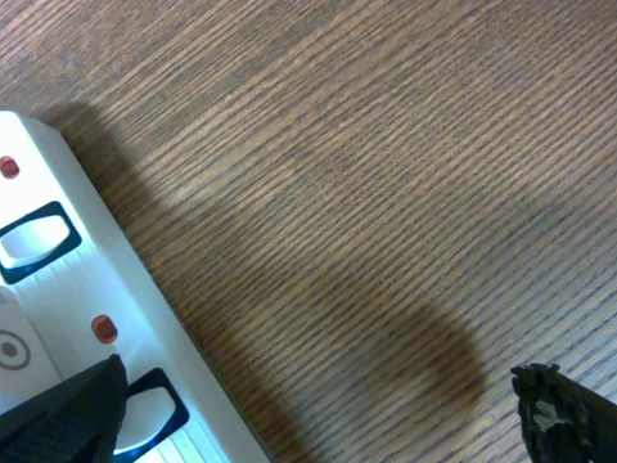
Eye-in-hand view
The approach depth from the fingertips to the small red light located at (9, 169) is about 1.5 in.
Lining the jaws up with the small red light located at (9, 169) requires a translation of 3.4 in to the left and 1.5 in up.
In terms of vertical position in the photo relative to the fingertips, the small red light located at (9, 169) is further up.
